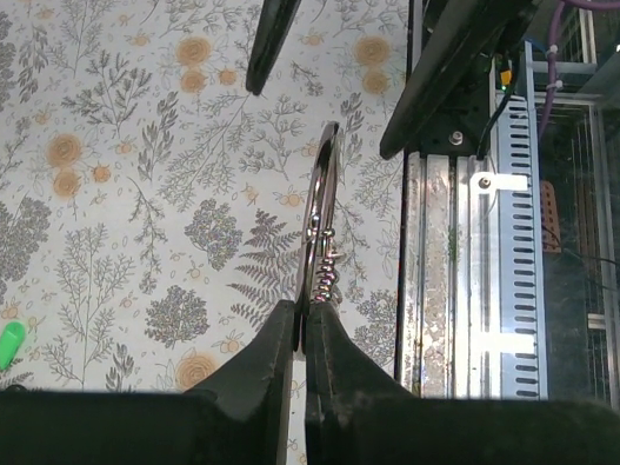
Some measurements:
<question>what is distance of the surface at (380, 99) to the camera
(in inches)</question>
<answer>Roughly 19.5 inches.</answer>
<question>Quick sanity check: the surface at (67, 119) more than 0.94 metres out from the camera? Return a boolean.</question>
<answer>False</answer>
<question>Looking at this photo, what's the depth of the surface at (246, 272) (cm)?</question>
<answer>Roughly 44.5 centimetres from the viewpoint.</answer>
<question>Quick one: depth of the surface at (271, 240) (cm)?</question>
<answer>45.4 centimetres.</answer>
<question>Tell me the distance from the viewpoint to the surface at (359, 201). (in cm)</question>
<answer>The surface at (359, 201) sits about 46.1 centimetres away.</answer>
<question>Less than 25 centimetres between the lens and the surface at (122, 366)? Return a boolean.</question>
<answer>False</answer>
